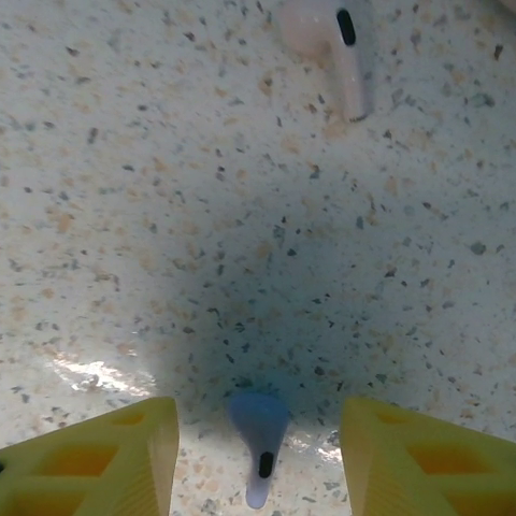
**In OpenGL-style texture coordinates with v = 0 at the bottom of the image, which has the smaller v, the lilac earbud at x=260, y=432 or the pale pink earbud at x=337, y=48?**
The lilac earbud

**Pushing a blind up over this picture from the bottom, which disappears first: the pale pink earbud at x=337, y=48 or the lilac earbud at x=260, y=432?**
The lilac earbud

